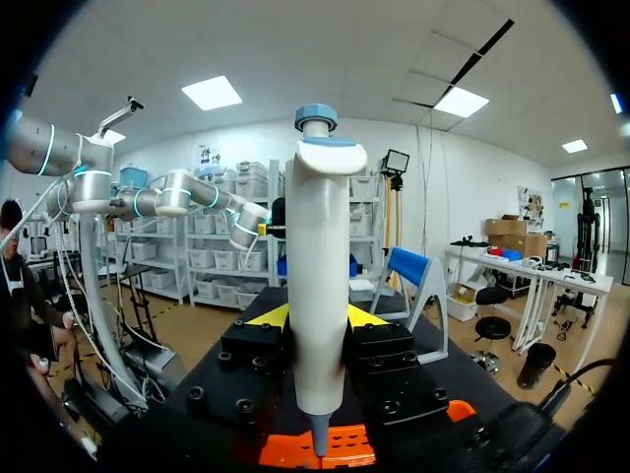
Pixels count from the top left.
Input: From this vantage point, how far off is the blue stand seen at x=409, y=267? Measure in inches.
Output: 19.7
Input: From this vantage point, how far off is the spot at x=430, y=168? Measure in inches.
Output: 106.1
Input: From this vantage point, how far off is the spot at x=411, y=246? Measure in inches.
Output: 106.7
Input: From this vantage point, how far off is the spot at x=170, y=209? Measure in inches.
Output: 24.6
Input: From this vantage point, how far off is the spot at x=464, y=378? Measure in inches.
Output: 11.3
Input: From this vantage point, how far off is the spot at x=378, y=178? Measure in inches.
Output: 87.1
